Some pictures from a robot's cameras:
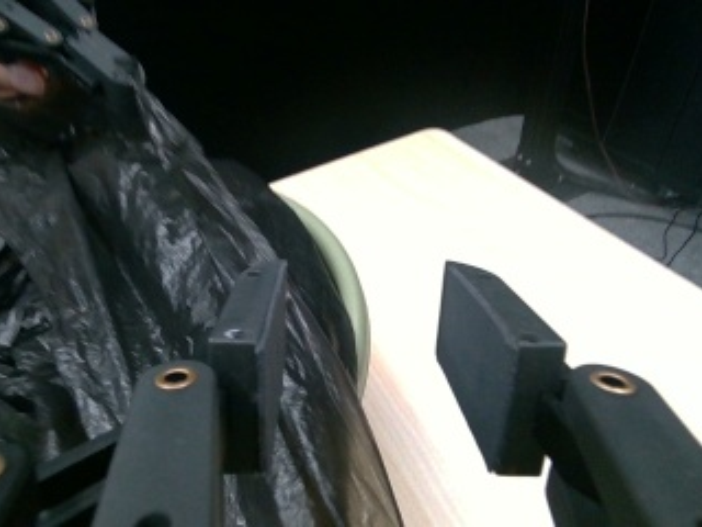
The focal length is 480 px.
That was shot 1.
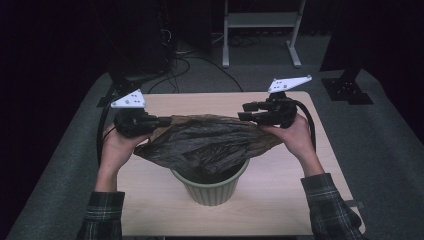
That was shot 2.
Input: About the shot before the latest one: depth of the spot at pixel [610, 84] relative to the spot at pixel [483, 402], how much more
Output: 4.5 feet
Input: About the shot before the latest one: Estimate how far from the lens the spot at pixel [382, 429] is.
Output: 1.2 feet
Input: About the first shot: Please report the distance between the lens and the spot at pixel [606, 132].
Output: 5.1 feet
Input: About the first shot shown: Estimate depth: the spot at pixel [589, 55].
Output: 4.7 feet
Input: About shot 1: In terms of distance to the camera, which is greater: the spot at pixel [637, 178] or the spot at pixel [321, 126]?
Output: the spot at pixel [637, 178]
